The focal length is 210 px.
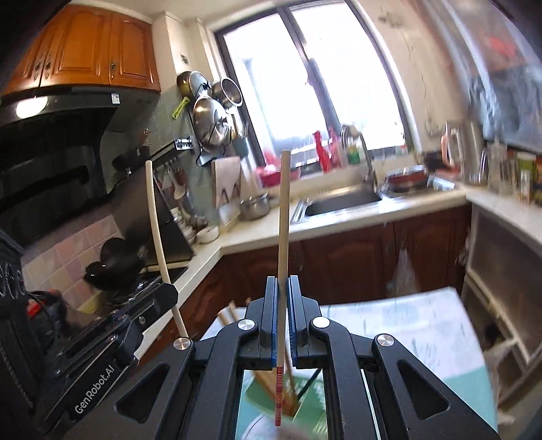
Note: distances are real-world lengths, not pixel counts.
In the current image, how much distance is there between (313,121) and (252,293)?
151.1 centimetres

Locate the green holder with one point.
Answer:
(254, 389)

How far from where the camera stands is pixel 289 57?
1.444m

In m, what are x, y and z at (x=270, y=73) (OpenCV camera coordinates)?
(-0.069, -1.477, 1.551)

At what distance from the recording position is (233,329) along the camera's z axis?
0.077 metres

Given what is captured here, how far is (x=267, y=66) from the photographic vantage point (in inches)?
59.95

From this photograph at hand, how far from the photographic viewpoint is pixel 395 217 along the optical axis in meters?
0.694

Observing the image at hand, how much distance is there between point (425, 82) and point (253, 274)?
194.7 cm

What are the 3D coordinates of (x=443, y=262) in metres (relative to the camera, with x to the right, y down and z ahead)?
(0.773, 0.144, 0.737)

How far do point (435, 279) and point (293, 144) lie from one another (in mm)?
1528

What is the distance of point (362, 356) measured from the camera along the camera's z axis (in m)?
0.063

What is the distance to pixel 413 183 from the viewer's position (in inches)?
30.95

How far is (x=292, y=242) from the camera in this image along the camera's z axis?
0.784 m

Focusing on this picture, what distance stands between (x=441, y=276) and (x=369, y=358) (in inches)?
41.31

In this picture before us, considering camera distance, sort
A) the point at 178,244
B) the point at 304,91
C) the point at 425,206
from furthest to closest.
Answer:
the point at 304,91 → the point at 178,244 → the point at 425,206

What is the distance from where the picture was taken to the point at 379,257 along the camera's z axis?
769mm

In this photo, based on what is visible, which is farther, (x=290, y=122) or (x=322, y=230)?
(x=290, y=122)

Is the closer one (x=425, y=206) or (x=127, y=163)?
(x=425, y=206)
